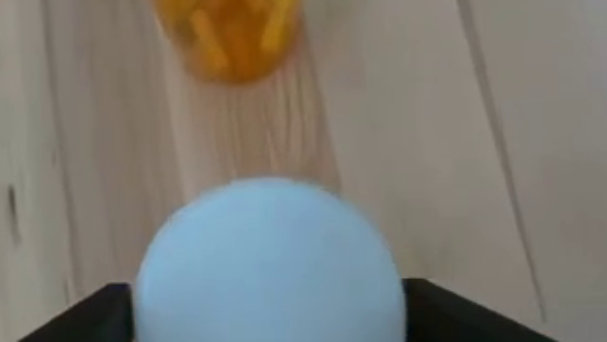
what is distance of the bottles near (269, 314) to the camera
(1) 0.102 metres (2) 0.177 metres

1

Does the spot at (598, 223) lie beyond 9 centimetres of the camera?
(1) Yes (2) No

1

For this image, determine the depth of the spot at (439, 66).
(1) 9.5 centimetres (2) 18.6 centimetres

2

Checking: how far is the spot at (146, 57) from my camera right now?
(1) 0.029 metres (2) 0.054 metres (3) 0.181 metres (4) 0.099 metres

3

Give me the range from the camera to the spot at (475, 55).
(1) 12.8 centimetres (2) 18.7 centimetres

2

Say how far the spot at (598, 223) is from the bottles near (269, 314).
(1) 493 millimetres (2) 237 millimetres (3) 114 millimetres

3

